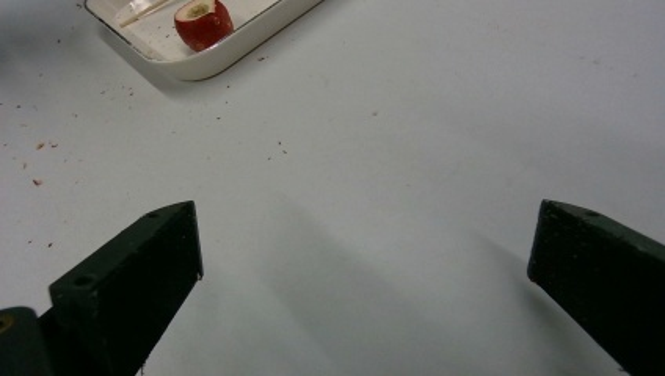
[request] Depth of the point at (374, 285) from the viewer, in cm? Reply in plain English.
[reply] Looking through the camera, the point at (374, 285) is about 11.1 centimeters away.
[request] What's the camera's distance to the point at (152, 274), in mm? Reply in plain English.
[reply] Relative to the camera, the point at (152, 274) sits at a depth of 69 millimeters.
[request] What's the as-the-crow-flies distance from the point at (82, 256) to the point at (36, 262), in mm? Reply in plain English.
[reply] The distance separating the point at (82, 256) and the point at (36, 262) is roughly 24 millimeters.
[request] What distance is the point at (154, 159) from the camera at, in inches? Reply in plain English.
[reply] The point at (154, 159) is at a depth of 6.4 inches.
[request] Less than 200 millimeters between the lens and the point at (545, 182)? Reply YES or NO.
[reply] YES.
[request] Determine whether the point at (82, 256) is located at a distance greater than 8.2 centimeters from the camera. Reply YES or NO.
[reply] YES.
